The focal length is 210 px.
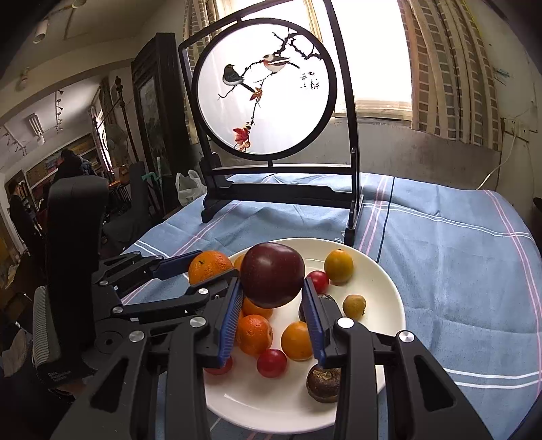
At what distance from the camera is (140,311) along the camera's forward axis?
100 mm

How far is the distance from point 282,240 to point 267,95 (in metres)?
0.265

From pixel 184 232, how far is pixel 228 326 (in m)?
0.425

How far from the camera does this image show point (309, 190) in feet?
1.318

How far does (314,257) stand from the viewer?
29.3 centimetres

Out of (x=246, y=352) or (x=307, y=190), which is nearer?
(x=246, y=352)

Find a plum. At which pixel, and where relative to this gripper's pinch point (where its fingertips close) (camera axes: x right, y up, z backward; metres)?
(272,275), offset (-0.001, 0.013, 0.022)

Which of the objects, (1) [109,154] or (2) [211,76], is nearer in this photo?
(2) [211,76]

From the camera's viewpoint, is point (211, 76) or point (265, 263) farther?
point (211, 76)

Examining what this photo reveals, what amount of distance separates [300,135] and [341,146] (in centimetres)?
72.4

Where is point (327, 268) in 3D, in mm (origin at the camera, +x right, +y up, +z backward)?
(69, -48, -253)

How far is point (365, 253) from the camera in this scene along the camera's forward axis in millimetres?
305

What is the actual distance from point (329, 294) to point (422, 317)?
5.02 inches

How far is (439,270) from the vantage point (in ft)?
0.768

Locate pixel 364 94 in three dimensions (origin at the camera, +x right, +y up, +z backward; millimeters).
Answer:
(446, 662, -783)

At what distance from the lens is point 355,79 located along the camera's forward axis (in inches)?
29.85

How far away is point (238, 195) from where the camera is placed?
0.492m

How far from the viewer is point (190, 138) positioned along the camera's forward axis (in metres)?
1.077
